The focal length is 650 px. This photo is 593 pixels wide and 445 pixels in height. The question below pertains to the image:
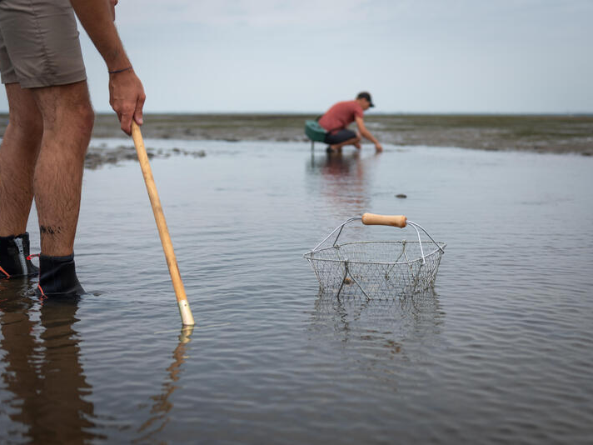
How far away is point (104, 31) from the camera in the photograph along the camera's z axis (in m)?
3.73

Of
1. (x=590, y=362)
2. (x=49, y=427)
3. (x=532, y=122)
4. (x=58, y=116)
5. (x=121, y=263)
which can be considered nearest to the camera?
(x=49, y=427)

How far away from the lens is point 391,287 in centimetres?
440

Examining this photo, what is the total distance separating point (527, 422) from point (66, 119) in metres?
2.96

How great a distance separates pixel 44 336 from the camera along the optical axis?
10.7 ft

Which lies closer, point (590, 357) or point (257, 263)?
point (590, 357)

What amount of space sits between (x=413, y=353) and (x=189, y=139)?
30082 millimetres

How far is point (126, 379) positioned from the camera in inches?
107

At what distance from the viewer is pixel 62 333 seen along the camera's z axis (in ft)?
10.8

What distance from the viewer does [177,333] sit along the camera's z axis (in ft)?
10.9

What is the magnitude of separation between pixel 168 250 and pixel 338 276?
52.1 inches

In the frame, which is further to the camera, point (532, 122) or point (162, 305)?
point (532, 122)

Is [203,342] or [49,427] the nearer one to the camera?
[49,427]

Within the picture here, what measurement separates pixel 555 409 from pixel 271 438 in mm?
1103

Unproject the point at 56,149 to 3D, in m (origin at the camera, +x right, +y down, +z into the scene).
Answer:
(-1.41, -0.43, 3.83)

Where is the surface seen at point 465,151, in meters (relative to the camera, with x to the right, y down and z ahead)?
(5.66, -2.39, 22.05)

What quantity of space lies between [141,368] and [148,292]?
1.36 meters

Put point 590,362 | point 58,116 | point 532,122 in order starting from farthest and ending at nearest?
point 532,122 → point 58,116 → point 590,362

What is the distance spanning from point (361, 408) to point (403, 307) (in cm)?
149

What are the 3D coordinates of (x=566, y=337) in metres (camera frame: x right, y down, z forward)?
(1.37, 0.59, 3.34)

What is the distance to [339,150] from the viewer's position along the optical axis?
20693 millimetres

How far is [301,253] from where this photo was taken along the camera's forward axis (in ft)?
17.7

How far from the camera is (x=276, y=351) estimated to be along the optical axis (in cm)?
309
